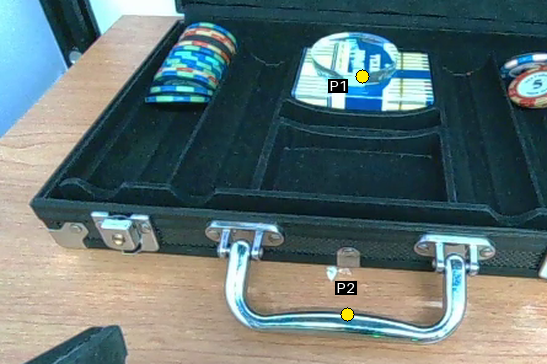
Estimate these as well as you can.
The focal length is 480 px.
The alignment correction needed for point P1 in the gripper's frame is 0.9cm right and 0.4cm up.
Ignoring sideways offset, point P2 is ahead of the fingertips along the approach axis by 9.1cm.
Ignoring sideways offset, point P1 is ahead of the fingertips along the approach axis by 24.2cm.
